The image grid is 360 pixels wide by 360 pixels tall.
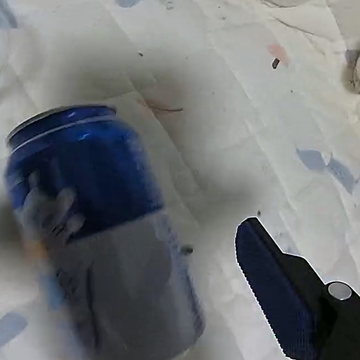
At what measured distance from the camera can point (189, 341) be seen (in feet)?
0.41

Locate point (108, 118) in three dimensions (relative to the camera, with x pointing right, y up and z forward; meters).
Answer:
(-0.028, 0.024, 0.131)

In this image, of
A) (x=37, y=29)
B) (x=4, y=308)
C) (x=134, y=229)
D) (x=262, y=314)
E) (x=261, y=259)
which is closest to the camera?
(x=261, y=259)

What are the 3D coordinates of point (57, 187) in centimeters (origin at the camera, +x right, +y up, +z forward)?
(-4.3, -0.3, 11.6)

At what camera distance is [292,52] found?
29.8 cm

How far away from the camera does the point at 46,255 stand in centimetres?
11.7

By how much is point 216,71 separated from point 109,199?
0.530 feet

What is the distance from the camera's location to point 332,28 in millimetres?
298

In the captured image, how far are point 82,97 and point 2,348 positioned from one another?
0.490ft

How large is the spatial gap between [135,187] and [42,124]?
0.141 ft

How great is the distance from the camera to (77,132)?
0.12 meters

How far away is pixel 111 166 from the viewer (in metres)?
0.12

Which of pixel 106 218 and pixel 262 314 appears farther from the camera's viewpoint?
pixel 262 314

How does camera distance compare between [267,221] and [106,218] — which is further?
[267,221]

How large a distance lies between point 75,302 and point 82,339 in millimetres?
17

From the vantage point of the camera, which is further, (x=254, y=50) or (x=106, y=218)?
(x=254, y=50)

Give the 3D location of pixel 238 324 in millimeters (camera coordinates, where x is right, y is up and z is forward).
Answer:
(41, -95, 209)

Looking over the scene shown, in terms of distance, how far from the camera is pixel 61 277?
4.55 inches

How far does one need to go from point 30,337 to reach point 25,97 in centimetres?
13.2

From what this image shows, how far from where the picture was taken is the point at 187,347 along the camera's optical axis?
124mm

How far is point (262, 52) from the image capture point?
0.910 feet

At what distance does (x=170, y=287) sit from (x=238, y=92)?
17.2 cm

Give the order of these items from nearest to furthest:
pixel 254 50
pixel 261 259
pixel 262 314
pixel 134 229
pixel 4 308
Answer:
pixel 261 259 < pixel 134 229 < pixel 4 308 < pixel 262 314 < pixel 254 50
